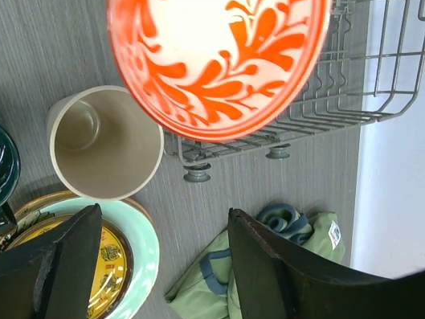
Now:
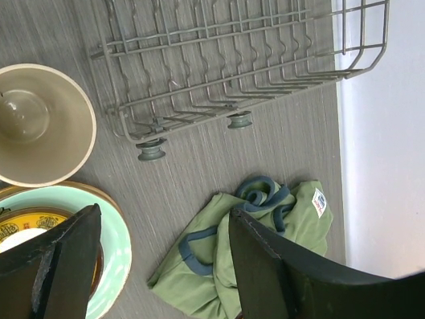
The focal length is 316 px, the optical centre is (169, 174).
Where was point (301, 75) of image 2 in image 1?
[331, 111]
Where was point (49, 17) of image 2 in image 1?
hidden
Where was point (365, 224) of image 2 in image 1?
[371, 259]
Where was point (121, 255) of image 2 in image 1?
[149, 269]
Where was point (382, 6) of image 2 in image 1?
[418, 56]
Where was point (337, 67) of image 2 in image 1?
[364, 107]
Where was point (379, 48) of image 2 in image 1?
[410, 95]
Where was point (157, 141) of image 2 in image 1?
[205, 165]
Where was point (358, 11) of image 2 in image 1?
[394, 58]
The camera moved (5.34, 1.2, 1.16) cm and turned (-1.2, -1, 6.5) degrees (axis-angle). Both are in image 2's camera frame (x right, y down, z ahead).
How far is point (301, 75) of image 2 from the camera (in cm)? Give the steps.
In image 1: (331, 111)
Lens distortion: small
Without the rotation = (331, 111) rotated by (1.2, 1, -6.5) degrees = (330, 85)
Parallax in x = 330 - 301 = 29 px
Pixels from centre = 330 - 169 = 161 px
Depth = (focal length * move right - pixels from centre * move ahead) / parallax = (316 * 5.34 - 161 * 1.16) / 29 = (1687.44 - 186.76) / 29 = 1500.68 / 29 = 51.7 cm
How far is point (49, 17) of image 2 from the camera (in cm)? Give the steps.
In image 1: hidden, so can't triangulate
Depth ≈ 32.2 cm
